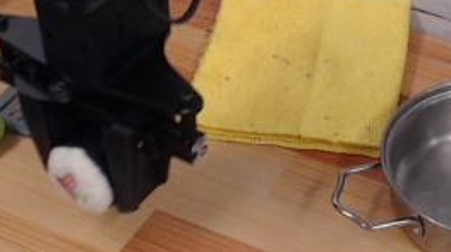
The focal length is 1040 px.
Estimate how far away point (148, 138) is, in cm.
41.0
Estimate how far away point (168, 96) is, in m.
0.394
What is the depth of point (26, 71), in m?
0.425
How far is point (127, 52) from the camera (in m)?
0.406
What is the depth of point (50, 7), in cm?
38.4
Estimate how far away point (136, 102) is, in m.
0.408
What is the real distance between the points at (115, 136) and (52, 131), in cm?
4.4
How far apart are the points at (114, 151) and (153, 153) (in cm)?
1.6
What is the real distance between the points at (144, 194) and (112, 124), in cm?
4.4
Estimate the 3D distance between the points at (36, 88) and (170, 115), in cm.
5.6
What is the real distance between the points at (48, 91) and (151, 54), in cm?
4.7
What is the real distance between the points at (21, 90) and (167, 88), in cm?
6.7
